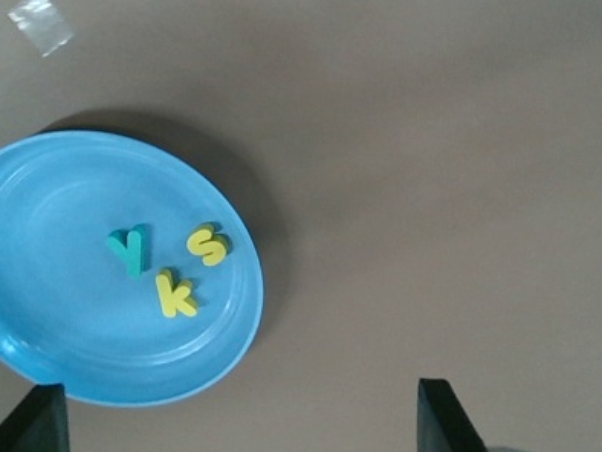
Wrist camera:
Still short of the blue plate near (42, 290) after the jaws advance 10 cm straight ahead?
yes
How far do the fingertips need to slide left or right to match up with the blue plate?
14.8 cm to the left
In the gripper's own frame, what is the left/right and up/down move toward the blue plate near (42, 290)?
14.8 cm to the left, then 3.7 cm down
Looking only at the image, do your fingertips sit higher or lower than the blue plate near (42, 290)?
lower
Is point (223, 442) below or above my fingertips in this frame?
below
